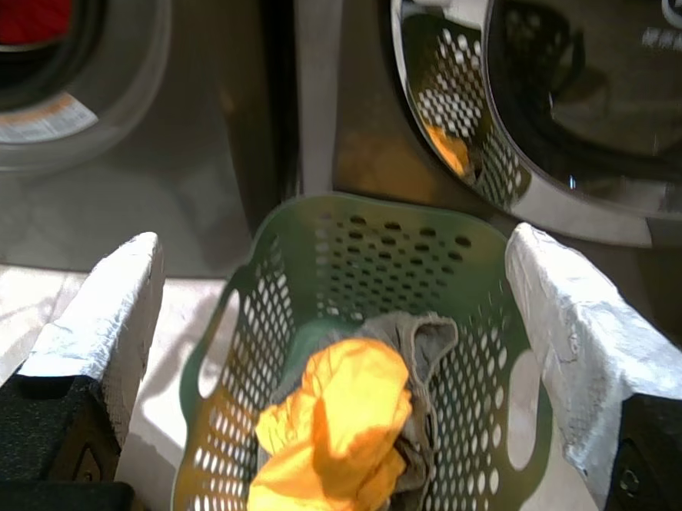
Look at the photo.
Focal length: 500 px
From where the camera stands, is the yellow garment at x=333, y=438 or point x=191, y=307 closer? -> The yellow garment at x=333, y=438
How far off is the yellow garment at x=333, y=438 from the basket at x=354, y=229? Use centimetres. -> Approximately 26.5 centimetres
Range to the basket at x=354, y=229? Use centimetres. -> Approximately 63.3 centimetres
Tell me the distance between the camera and point x=390, y=233. Use centimetres. -> Approximately 62.6 centimetres
If I'm looking through this camera, how far away is point x=251, y=401? Use centimetres. -> Approximately 61.2 centimetres
What's the depth of point x=269, y=342 in this frame? Use centimetres. -> Approximately 66.1 centimetres
Please report the distance between the lens and point x=274, y=252. Use centimetres. -> Approximately 60.4 centimetres
